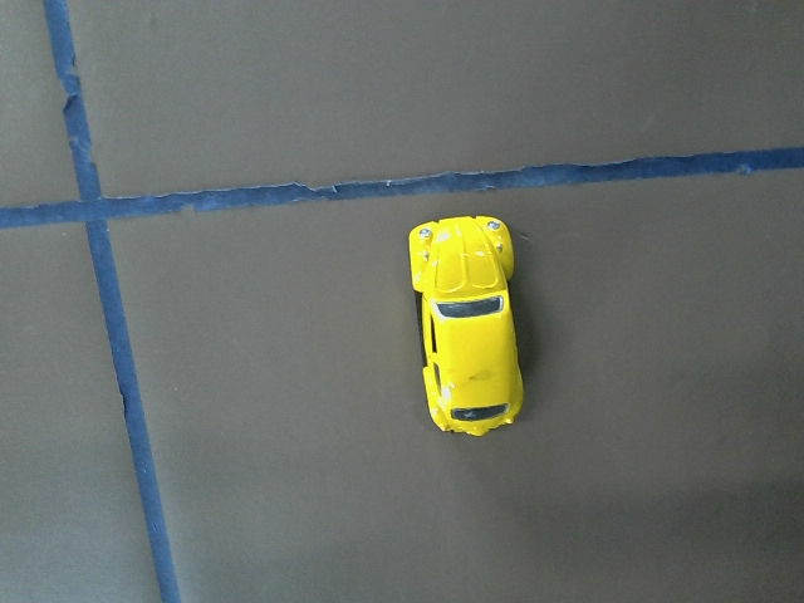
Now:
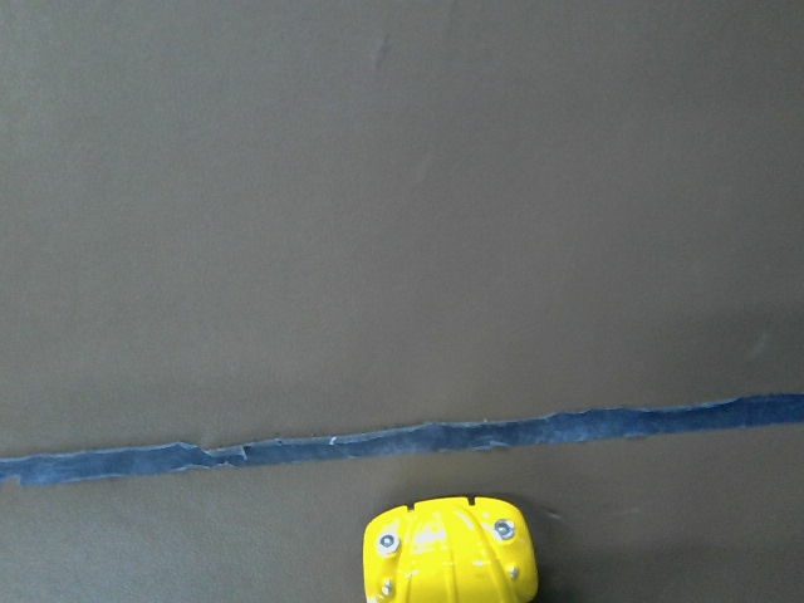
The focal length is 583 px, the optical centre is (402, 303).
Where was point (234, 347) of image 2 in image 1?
[330, 119]
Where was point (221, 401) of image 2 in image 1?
[321, 155]
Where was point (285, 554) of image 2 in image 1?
[357, 260]
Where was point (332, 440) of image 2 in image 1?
[388, 182]
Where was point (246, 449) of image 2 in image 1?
[336, 187]
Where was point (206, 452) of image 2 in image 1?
[311, 189]
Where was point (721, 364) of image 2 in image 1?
[625, 136]
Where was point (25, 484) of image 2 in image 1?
[196, 210]
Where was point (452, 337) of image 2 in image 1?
[463, 115]
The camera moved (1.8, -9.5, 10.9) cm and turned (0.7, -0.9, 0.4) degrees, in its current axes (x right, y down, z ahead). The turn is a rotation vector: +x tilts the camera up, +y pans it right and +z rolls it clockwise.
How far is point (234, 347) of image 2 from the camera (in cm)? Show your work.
In image 1: (330, 119)
Lens distortion: small
Corrected for the turn = (330, 119) rotated by (-0.7, 0.9, -0.4) degrees = (338, 128)
Parallax in y = 128 − 347 = -219 px
Pixels from centre = 128 − 303 = -175 px
Depth = (focal length × move down − pixels from centre × move ahead) ÷ parallax = (583 × (-9.5) − (-175) × 10.9) ÷ (-219) = (-5538.5 − (-1907.5)) ÷ (-219) = -3631 ÷ (-219) = 16.6 cm
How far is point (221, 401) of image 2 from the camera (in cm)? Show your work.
In image 1: (321, 155)
Lens distortion: small
Corrected for the turn = (321, 155) rotated by (-0.7, 0.9, -0.4) degrees = (330, 163)
Parallax in y = 163 − 401 = -238 px
Pixels from centre = 163 − 303 = -140 px
Depth = (focal length × move down − pixels from centre × move ahead) ÷ parallax = (583 × (-9.5) − (-140) × 10.9) ÷ (-238) = (-5538.5 − (-1526)) ÷ (-238) = -4012.5 ÷ (-238) = 16.9 cm
